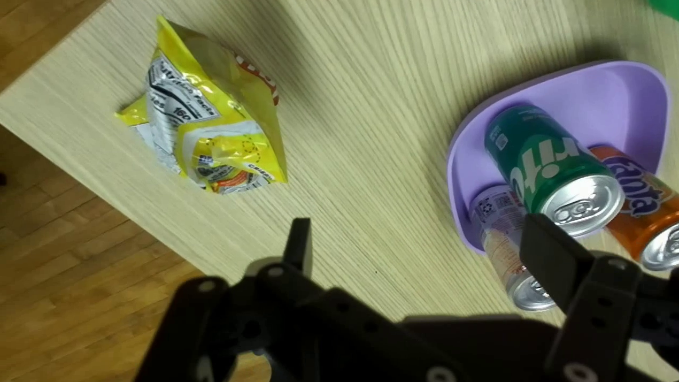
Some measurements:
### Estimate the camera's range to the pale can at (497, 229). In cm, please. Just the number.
34.0

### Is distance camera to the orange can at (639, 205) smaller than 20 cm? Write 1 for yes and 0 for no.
0

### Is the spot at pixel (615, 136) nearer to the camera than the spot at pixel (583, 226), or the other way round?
spot at pixel (583, 226)

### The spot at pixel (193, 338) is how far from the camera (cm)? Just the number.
9.0

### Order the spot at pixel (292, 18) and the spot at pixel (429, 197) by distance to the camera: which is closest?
spot at pixel (292, 18)

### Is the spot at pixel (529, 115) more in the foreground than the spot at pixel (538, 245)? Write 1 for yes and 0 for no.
0

